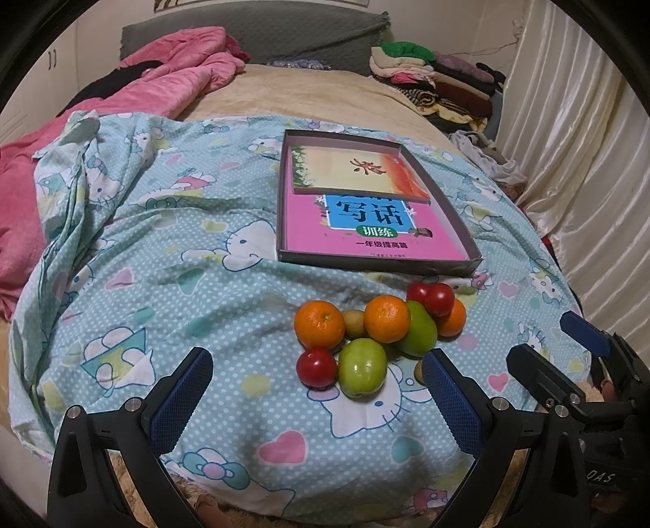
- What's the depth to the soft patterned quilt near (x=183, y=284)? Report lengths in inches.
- Roughly 8.1 inches from the viewpoint.
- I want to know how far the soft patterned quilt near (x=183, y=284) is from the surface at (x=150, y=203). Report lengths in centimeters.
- Roughly 13.7 centimeters.
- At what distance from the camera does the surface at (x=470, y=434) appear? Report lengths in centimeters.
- Close to 6.0 centimeters.
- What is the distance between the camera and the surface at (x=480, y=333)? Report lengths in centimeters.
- 22.4 centimeters, roughly.
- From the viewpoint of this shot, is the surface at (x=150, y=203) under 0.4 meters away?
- Yes
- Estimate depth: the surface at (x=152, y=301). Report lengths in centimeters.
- Maybe 19.2 centimeters.
